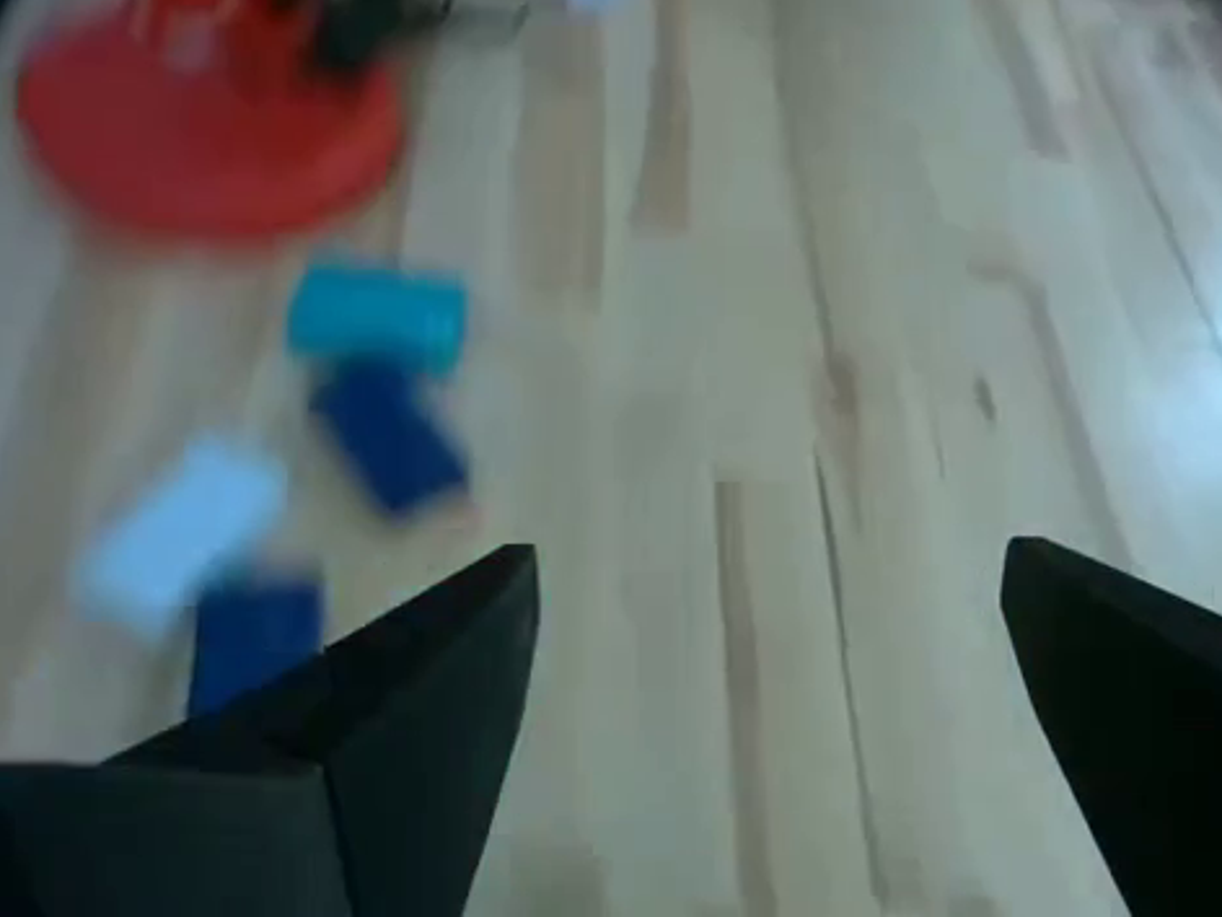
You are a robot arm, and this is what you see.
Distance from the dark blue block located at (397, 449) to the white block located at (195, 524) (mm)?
67 mm
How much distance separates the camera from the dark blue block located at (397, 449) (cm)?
30.1 cm
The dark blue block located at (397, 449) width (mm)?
30 mm
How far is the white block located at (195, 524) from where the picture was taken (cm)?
27.6 cm
